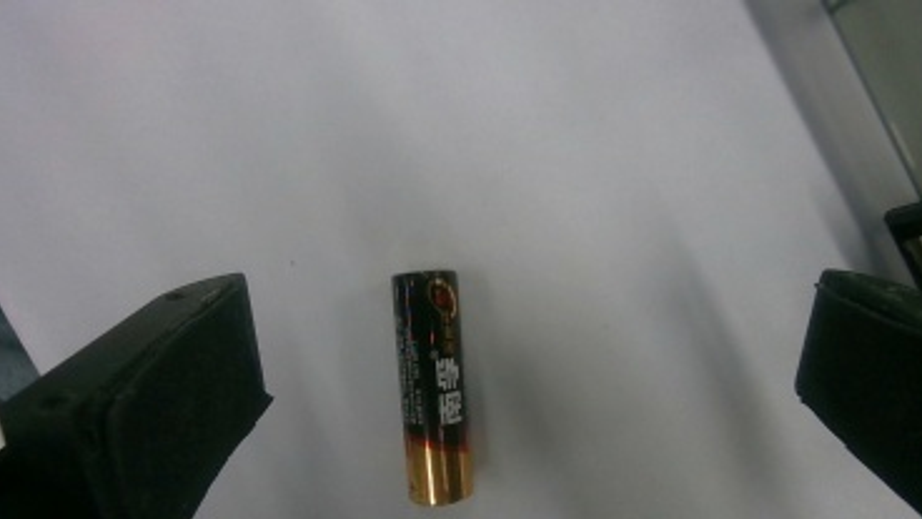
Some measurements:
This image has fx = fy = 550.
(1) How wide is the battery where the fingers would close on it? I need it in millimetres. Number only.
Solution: 13
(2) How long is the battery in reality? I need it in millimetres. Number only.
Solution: 49
